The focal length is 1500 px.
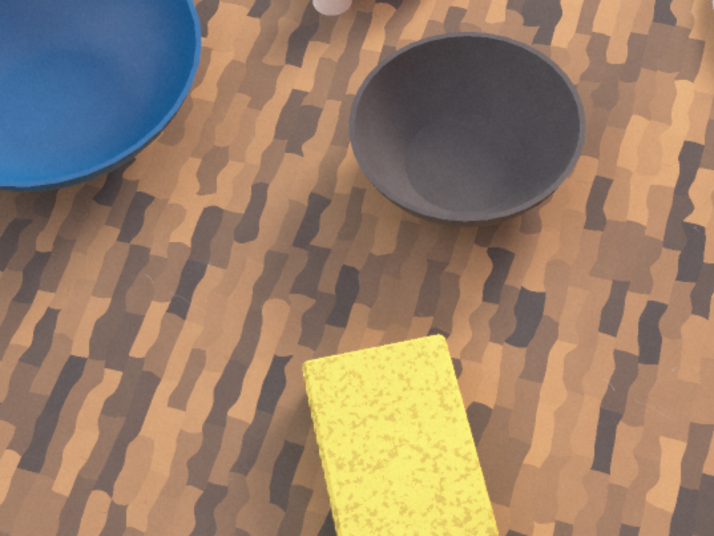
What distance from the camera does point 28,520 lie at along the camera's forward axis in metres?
0.710

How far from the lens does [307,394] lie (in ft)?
2.327

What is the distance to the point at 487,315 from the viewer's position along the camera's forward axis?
0.758 meters

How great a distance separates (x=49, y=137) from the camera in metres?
0.824

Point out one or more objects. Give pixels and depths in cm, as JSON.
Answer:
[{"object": "sponge", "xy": [399, 463], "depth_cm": 68.7}, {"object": "bowl", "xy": [467, 128], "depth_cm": 81.5}]

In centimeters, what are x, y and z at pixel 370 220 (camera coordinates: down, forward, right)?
(-2.5, 79.1, 0.7)

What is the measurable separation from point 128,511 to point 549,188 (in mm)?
260

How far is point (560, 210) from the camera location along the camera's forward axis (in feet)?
2.589

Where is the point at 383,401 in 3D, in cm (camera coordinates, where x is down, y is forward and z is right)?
(6.2, 70.4, 1.2)

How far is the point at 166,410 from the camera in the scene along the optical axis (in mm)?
738

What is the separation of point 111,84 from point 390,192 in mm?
191

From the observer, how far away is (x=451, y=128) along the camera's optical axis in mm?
815

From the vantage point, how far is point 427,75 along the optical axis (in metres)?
0.812
